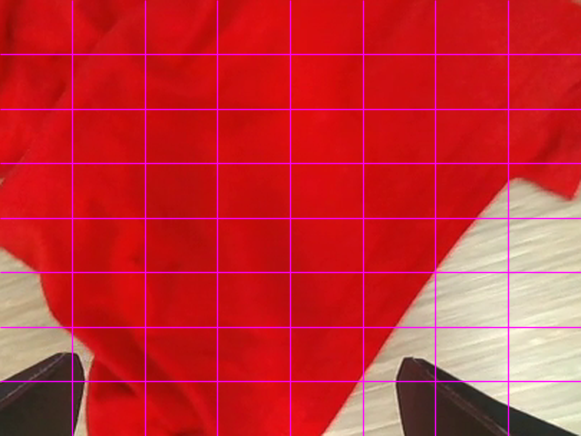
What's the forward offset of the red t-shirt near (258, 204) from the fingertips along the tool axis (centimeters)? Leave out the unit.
15.7
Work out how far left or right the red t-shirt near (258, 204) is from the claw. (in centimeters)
0.9 to the right
